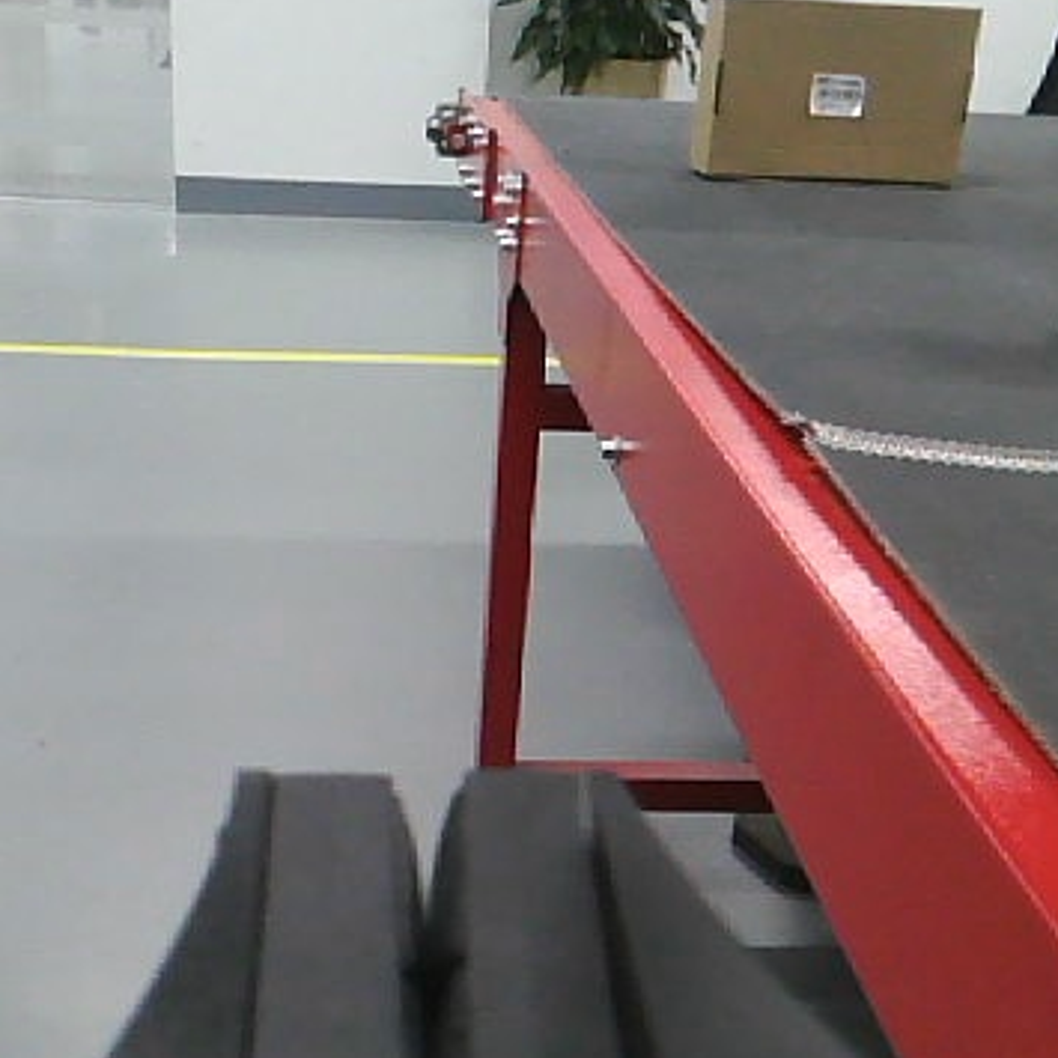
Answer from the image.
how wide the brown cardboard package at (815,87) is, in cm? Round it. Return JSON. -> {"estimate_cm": 13}
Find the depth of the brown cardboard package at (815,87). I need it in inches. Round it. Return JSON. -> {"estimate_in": 43}
